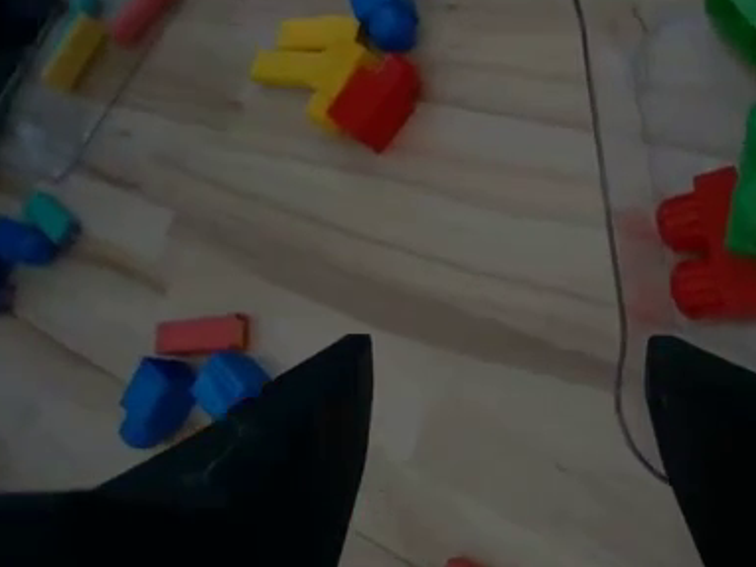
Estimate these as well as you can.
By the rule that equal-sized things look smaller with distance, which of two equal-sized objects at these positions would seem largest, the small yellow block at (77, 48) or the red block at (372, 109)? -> the red block
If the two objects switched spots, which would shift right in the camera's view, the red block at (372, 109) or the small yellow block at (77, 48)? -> the small yellow block
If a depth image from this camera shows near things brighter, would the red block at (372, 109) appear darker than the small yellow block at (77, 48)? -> no
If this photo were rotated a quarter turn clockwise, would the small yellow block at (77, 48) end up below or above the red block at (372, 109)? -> above
